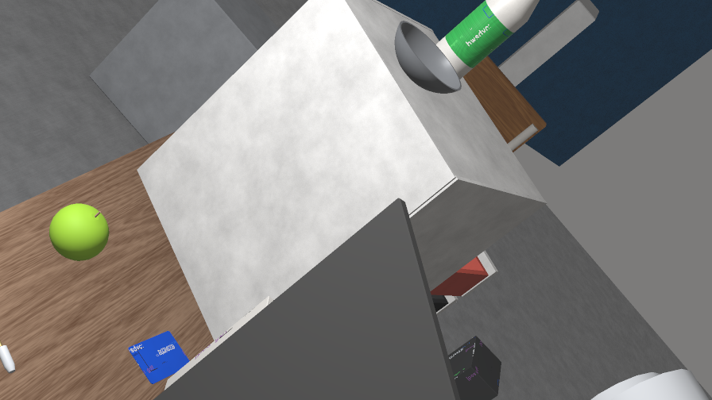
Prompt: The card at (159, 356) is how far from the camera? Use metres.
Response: Approximately 1.18 m.

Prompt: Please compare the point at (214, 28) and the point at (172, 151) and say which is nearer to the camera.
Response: The point at (172, 151).

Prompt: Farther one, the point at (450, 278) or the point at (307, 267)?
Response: The point at (450, 278).

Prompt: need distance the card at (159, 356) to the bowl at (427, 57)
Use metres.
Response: Approximately 0.53 m.

